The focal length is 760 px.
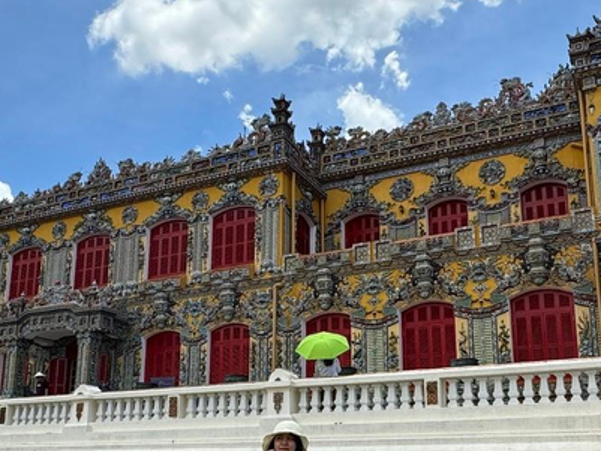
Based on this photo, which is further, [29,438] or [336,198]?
[336,198]

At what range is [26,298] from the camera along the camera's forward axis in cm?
2325

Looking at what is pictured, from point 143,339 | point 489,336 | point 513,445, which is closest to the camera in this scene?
point 513,445

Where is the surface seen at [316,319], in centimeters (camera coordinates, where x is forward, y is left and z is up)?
(1929, -42, -242)

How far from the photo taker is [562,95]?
787 inches

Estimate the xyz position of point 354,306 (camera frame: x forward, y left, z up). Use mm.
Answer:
(18878, -1351, -2033)

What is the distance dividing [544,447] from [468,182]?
12.5m

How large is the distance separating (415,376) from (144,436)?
180 inches

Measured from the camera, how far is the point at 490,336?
17205 mm

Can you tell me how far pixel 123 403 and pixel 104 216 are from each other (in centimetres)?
1207

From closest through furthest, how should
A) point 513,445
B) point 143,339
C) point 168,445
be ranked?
point 513,445
point 168,445
point 143,339

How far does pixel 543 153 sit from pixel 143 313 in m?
11.8

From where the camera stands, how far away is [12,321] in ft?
74.8

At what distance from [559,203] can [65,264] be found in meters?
14.8

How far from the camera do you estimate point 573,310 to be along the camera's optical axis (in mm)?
16571

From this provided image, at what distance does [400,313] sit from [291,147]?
602 cm

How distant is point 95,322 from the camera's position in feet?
69.9

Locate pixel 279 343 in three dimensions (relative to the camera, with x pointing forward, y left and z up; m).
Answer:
(19.41, 0.54, -3.06)

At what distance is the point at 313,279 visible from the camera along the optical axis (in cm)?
1948

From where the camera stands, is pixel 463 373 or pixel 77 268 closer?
pixel 463 373

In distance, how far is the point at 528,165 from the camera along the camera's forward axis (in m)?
19.8

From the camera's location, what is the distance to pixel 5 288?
2494 cm

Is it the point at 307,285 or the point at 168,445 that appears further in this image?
the point at 307,285
